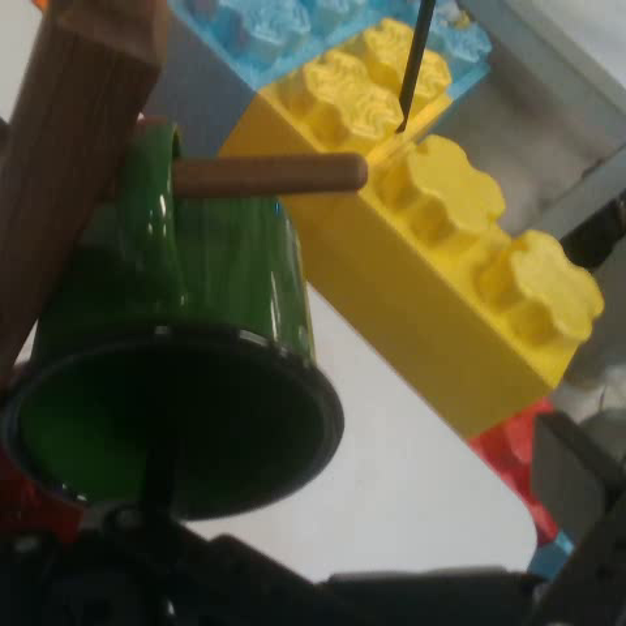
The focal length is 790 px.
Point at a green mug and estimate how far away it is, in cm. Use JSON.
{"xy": [175, 338], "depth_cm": 17.8}
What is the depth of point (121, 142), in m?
0.163
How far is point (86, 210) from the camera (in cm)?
17.8
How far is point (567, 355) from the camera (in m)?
0.820
